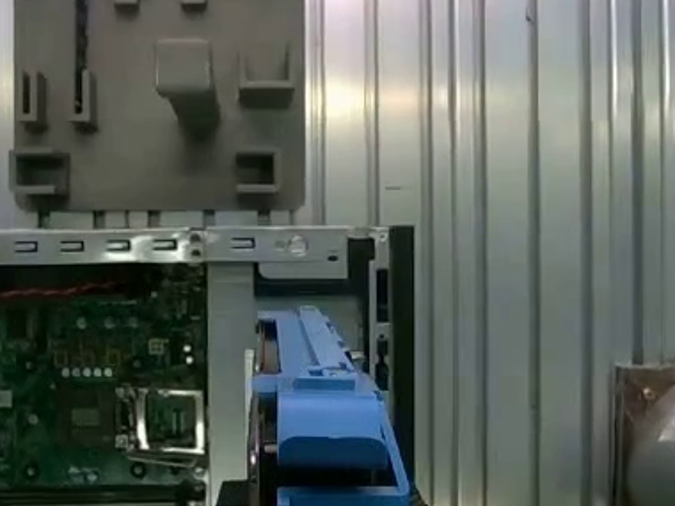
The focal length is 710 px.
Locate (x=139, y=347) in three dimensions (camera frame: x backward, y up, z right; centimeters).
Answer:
(-48.2, -6.6, -13.8)

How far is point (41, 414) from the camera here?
0.476 metres

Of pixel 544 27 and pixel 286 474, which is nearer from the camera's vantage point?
pixel 286 474

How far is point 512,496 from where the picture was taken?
1.773ft

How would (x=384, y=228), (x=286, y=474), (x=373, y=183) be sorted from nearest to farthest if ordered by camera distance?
1. (x=286, y=474)
2. (x=384, y=228)
3. (x=373, y=183)

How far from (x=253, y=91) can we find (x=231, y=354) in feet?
0.652

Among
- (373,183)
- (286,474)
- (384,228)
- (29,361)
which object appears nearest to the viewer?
(286,474)

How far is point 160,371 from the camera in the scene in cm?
48.4

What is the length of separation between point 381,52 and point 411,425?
28.7cm

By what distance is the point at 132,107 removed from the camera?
491 mm

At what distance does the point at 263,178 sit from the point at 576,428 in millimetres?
298

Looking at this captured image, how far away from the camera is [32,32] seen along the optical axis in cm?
48.1

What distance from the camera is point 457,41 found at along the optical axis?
528mm

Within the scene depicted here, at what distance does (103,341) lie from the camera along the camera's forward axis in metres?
0.479

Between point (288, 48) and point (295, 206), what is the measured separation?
4.41 inches

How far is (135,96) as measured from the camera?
19.32 inches

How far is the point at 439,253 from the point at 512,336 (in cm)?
8.3

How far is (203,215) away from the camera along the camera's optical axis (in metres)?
0.503

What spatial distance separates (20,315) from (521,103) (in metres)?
0.393

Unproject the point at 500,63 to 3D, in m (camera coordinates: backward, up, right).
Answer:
(-0.533, 0.141, 0.119)

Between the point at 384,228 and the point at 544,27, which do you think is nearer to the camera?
the point at 384,228

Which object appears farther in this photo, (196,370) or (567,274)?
(567,274)

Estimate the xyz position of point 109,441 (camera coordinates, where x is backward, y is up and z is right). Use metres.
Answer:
(-0.481, -0.132, -0.160)
